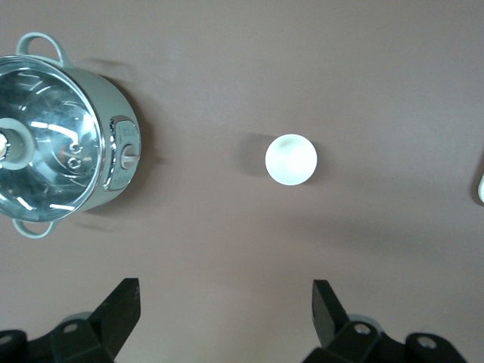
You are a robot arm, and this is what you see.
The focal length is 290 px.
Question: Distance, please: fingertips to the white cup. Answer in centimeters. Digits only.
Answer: 32.9

